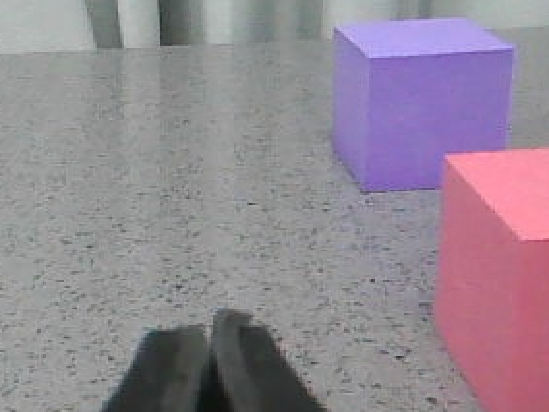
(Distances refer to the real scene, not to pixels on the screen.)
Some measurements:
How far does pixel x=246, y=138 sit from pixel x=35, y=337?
Best guess: 0.199 m.
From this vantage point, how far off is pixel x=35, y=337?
The camera is 0.302 m from pixel x=35, y=337.
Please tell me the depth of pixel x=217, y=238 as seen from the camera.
Maybe 0.368 m.
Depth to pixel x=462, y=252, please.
Somewhere near 0.277 m.
